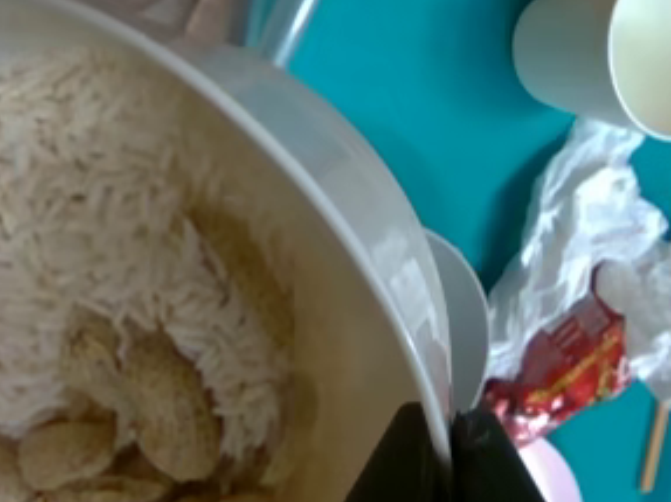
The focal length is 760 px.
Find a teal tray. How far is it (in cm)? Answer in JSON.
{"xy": [405, 50], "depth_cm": 34.2}
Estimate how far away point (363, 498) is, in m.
0.068
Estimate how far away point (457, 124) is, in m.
0.360
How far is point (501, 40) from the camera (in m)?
0.366
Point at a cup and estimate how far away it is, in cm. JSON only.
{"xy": [602, 75], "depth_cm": 30.6}
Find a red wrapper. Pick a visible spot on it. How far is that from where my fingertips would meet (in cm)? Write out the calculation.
Where the fingertips would meet: at (438, 438), depth ~ 9.5 cm
Red wrapper: at (571, 377), depth ~ 35.0 cm
Forward = object depth - fingertip depth = 35.0 - 9.5 = 25.5 cm
Right of the fingertips ~ 5.9 cm
Down from the fingertips ~ 6.2 cm
Distance = sqrt(forward**2 + right**2 + down**2) = sqrt(25.5**2 + 5.9**2 + 6.2**2) = 26.9 cm
